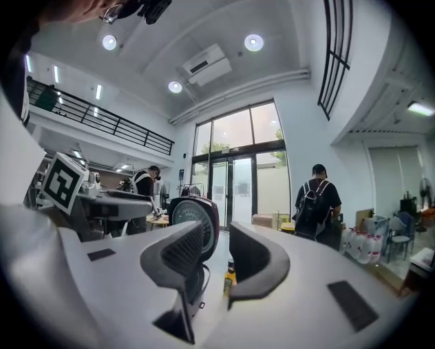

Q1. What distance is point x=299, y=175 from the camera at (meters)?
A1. 2.11 m

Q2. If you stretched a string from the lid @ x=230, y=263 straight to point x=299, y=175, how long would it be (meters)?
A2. 2.62 m

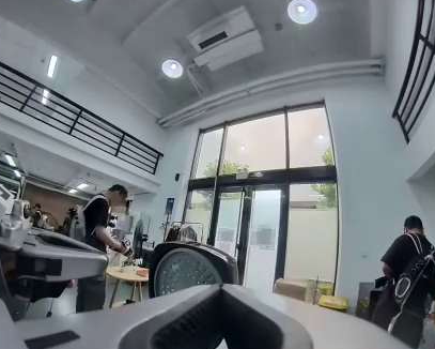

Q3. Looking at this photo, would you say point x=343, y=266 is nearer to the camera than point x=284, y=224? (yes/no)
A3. Yes

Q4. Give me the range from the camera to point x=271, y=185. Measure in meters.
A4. 3.17 m

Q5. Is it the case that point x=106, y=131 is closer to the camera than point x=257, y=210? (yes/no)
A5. No

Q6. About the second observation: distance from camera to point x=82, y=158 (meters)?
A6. 3.04 m

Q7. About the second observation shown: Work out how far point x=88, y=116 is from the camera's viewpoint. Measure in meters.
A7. 3.38 m

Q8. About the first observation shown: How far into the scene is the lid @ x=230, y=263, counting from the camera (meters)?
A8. 0.36 m

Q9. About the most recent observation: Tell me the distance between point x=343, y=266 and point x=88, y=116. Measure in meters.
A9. 5.97 m

